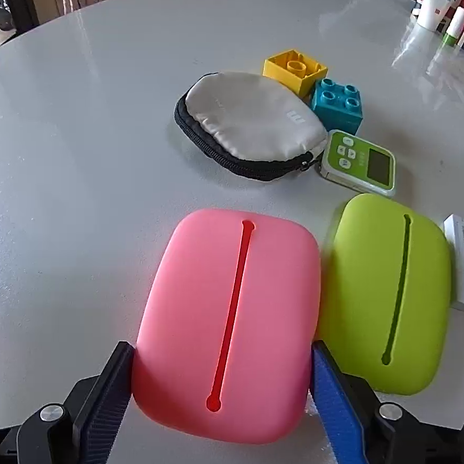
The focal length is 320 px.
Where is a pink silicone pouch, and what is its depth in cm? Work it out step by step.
Pixel: (222, 359)
Opposite edges: (143, 314), (312, 337)
Apparent span = √((312 - 143)² + (337 - 314)²) = 171 px
True span ≈ 6.5 cm
Distance from the camera = focal length × true span / apparent span = 320 × 6.5 / 171 = 12.2 cm
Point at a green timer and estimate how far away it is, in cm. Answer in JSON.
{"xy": [355, 163], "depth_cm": 16.7}
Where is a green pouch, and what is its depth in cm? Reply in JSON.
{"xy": [385, 303], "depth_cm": 12.7}
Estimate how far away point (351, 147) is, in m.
0.17
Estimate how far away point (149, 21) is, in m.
0.24
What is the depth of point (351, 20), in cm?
27.1
